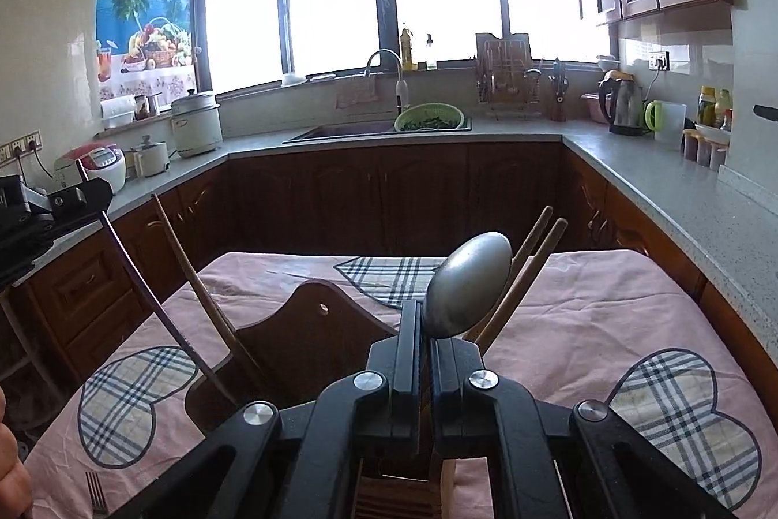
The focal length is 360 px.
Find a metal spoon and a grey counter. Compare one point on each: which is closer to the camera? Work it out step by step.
Metal spoon: pixel (467, 284), depth ≈ 9.6 cm
Grey counter: pixel (670, 180), depth ≈ 68.1 cm
Compare the depths: 9.6 < 68.1
Closer: metal spoon
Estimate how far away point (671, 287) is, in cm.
40.3
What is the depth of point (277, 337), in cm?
19.0
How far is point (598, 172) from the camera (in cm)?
85.9
